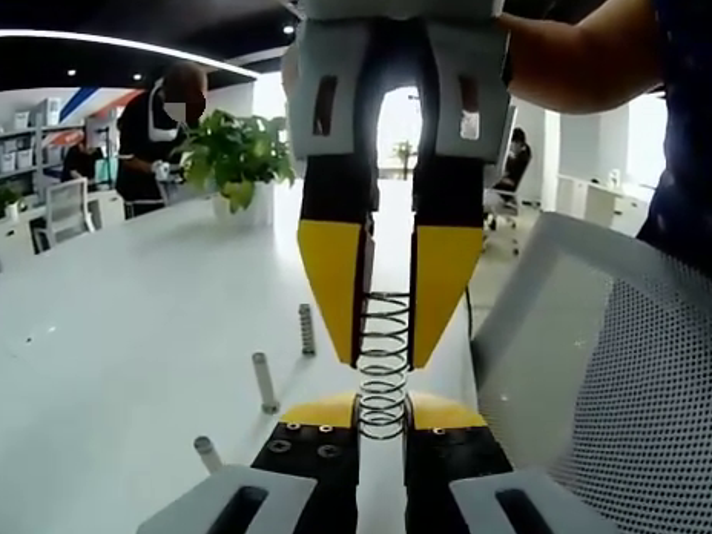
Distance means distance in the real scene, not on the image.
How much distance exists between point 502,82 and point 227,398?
313 millimetres

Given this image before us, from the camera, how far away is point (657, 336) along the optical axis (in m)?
0.134

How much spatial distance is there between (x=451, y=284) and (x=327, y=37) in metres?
0.105

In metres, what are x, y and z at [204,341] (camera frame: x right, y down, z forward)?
(-0.185, 0.092, 0.361)

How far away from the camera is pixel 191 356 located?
0.329 m

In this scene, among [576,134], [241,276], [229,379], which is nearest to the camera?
[229,379]

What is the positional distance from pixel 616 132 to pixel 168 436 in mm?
5164

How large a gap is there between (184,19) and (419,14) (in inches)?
200.80

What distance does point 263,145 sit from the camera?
29.33 inches

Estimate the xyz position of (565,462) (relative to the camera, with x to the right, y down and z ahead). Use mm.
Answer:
(141, 144, 164)

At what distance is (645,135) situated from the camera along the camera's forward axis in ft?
9.066

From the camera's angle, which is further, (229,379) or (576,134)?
(576,134)

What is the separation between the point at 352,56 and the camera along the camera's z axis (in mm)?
104

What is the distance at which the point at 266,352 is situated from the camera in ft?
1.132

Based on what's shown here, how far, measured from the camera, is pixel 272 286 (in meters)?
0.514

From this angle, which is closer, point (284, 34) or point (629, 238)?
point (629, 238)

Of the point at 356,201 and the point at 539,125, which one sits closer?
the point at 356,201

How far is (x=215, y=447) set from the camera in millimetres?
216

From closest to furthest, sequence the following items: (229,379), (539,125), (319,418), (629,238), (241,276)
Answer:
(319,418), (629,238), (229,379), (241,276), (539,125)

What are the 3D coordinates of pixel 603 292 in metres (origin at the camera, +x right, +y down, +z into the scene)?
(0.187, 0.023, 0.196)

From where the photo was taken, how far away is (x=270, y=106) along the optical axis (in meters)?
5.479

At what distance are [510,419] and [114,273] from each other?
73.0 cm

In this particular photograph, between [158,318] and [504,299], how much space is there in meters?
0.452
